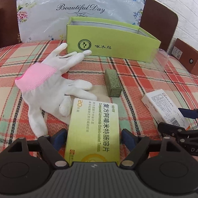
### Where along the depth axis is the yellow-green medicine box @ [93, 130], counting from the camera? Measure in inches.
The photo places the yellow-green medicine box @ [93, 130] at a depth of 5.1 in.

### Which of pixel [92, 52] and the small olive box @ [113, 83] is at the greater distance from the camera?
As for pixel [92, 52] and the small olive box @ [113, 83], the farther away is pixel [92, 52].

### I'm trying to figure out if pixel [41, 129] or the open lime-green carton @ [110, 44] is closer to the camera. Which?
For pixel [41, 129] versus the open lime-green carton @ [110, 44], closer to the camera is pixel [41, 129].

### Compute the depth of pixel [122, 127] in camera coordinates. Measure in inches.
In this image, the depth of pixel [122, 127] is roughly 6.9 in.

